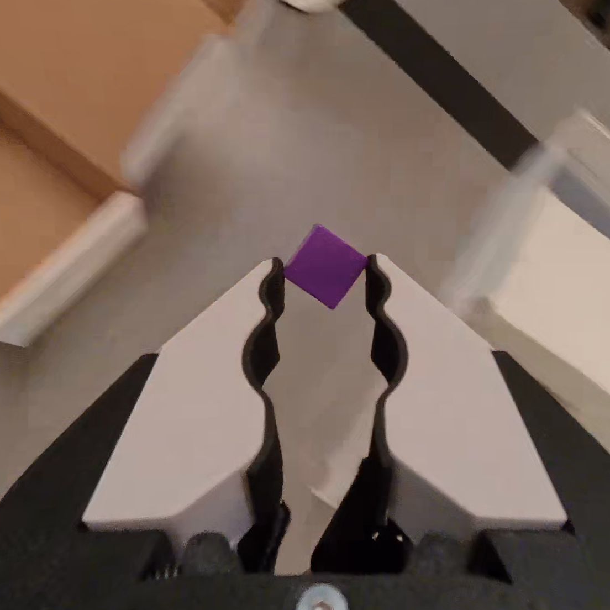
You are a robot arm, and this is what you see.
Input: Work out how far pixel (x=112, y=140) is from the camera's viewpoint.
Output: Somewhere near 26.0 centimeters.
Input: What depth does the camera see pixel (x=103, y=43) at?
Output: 25.2 centimeters, roughly.
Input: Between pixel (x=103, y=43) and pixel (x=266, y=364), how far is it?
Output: ~23.8 centimeters
